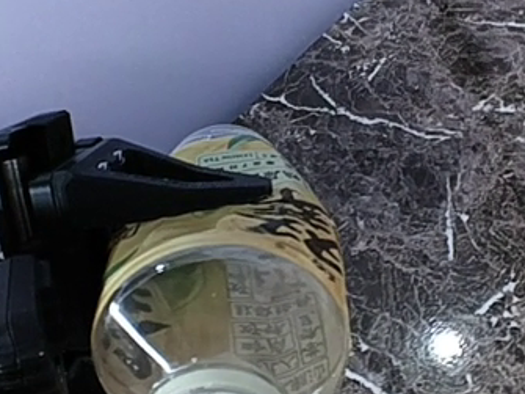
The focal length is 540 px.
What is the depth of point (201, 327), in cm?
11.4
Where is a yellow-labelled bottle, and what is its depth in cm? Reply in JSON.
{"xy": [242, 280], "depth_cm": 12.4}
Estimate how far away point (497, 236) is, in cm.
41.1
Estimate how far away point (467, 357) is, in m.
0.38
